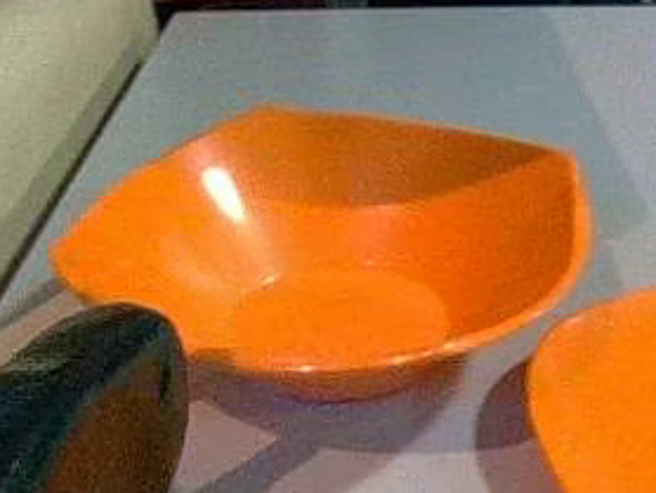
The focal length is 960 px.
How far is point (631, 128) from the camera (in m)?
0.559
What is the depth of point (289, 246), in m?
0.421
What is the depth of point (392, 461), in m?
0.310
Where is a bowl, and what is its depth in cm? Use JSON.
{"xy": [326, 258], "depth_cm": 42.1}
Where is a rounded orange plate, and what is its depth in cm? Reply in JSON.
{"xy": [643, 465], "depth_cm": 30.2}
